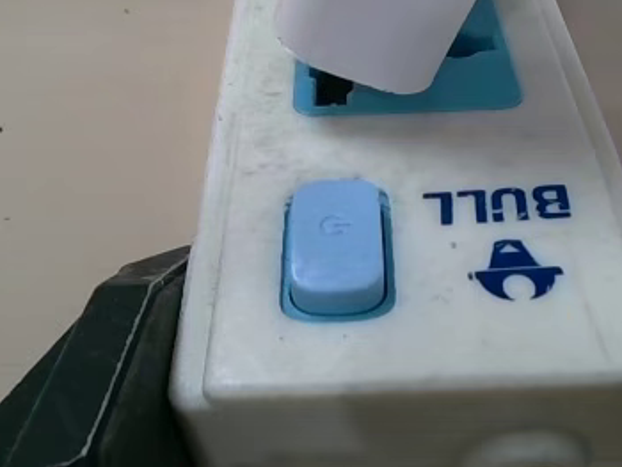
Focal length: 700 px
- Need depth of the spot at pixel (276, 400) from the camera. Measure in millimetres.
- 71 millimetres, roughly.
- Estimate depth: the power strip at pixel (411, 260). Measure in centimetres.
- Maybe 7.9 centimetres.
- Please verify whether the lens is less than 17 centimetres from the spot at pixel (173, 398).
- yes
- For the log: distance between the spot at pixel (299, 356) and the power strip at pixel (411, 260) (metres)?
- Close to 0.017 metres.
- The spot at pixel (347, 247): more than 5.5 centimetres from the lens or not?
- yes
